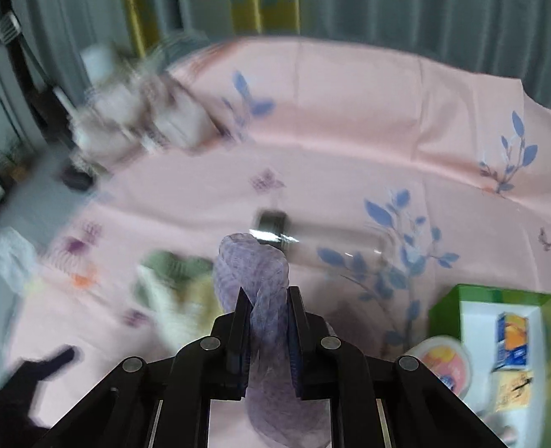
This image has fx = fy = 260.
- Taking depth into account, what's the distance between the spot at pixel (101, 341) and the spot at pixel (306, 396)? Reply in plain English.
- Roughly 12.7 in in a straight line.
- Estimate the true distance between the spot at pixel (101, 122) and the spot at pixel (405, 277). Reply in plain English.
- Looks like 25.1 in.
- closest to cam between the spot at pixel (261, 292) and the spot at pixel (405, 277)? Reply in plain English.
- Pretty sure it's the spot at pixel (261, 292).
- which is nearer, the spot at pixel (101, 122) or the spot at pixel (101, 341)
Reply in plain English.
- The spot at pixel (101, 341) is closer.
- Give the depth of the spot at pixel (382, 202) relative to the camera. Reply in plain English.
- Its depth is about 15.1 in.
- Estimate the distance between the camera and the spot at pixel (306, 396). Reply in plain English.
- It's about 2.6 in away.
